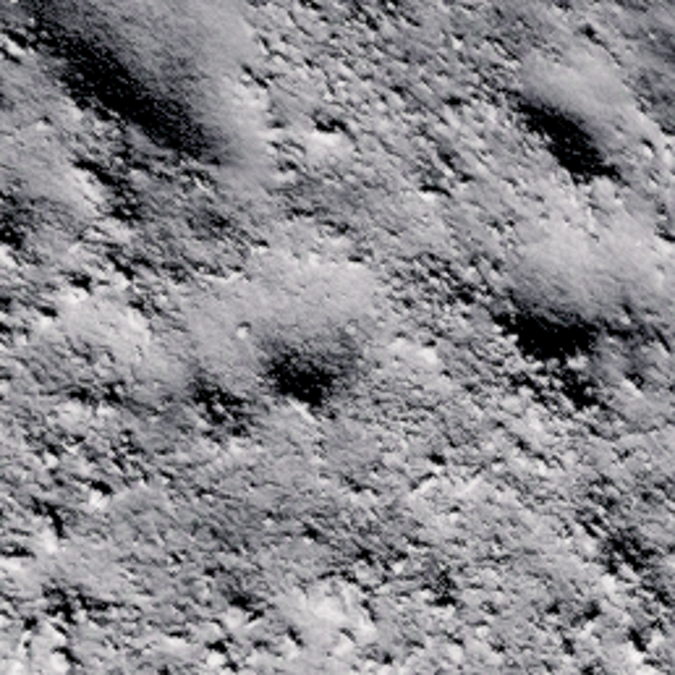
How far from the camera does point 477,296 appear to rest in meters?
3.97

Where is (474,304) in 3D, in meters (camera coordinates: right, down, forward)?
(0.61, -0.19, 3.96)

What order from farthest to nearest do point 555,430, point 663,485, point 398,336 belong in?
point 663,485 > point 555,430 > point 398,336

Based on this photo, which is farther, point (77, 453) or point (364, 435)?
point (364, 435)

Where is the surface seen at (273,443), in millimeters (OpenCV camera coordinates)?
(-266, 375, 3372)

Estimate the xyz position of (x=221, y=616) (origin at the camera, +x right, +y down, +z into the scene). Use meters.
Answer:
(-0.43, 0.94, 3.19)

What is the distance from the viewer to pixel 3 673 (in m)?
2.81

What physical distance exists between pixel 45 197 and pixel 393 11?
6.60 feet

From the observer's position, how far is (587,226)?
4.39 metres

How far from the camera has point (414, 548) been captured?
11.8 feet

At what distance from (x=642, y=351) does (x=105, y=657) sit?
2.88 m

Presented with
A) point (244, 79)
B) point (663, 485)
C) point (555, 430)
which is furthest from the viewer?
point (663, 485)

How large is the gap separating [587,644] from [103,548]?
215 centimetres

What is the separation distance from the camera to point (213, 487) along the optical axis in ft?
10.6

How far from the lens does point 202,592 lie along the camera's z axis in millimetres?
3168

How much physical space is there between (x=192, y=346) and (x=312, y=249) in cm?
69

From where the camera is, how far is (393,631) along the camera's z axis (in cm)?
354

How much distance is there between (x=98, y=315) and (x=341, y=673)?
1588 mm

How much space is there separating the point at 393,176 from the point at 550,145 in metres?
1.03

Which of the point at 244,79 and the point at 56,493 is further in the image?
the point at 244,79

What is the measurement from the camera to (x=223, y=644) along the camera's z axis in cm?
319

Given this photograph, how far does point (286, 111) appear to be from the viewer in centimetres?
359

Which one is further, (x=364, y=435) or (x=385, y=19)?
(x=385, y=19)
